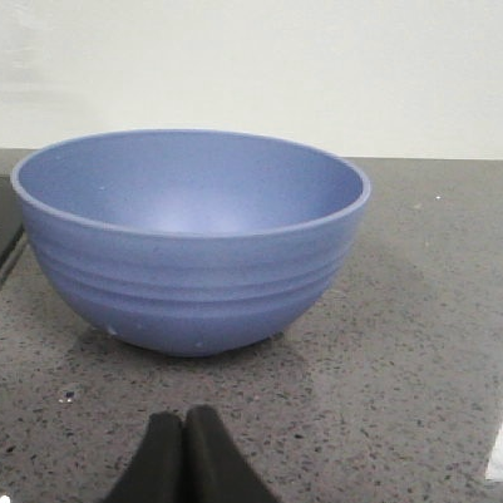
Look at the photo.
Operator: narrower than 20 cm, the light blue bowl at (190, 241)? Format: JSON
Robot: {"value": true}
